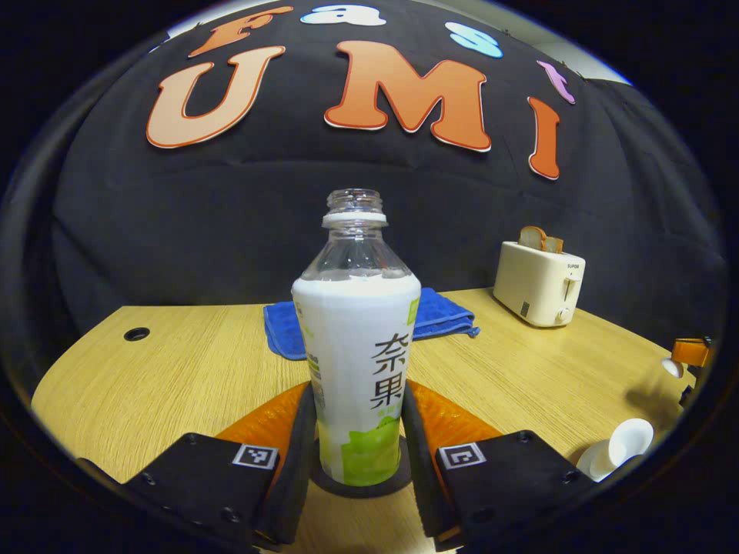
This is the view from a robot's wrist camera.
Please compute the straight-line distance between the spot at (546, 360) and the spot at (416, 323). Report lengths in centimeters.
roughly 24.0 centimeters
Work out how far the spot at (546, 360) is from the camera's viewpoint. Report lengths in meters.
roughly 0.304 meters
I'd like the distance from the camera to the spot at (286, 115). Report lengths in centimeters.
roughly 35.3 centimeters
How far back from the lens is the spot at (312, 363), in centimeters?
roughly 10.5 centimeters
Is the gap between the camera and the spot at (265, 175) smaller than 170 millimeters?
no
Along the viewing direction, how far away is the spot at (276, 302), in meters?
roughly 0.497 meters
